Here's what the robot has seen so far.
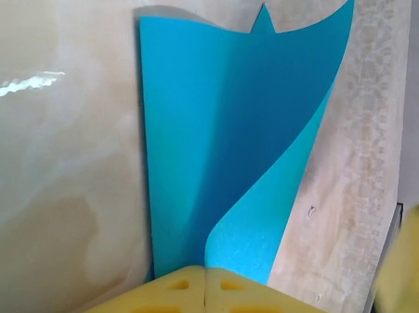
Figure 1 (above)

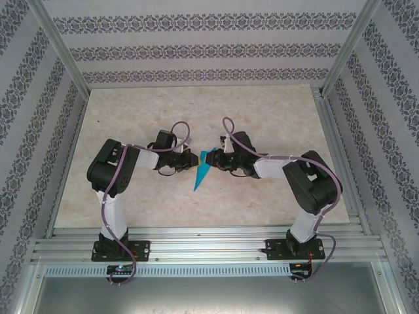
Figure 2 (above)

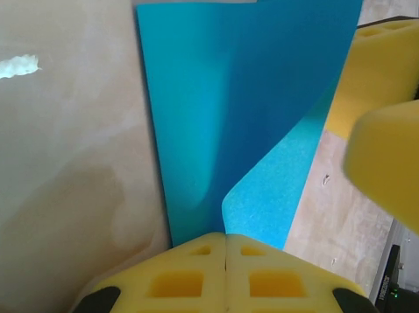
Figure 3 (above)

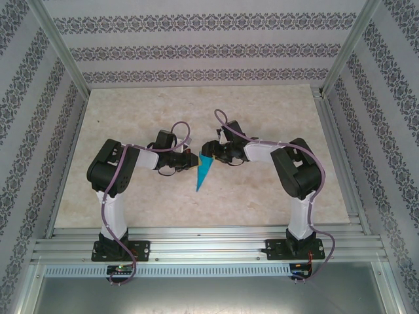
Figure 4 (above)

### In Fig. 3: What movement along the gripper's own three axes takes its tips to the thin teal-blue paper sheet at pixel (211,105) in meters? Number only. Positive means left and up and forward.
0.004, 0.038, 0.013

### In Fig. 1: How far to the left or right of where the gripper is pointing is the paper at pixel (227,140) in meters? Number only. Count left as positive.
-0.006

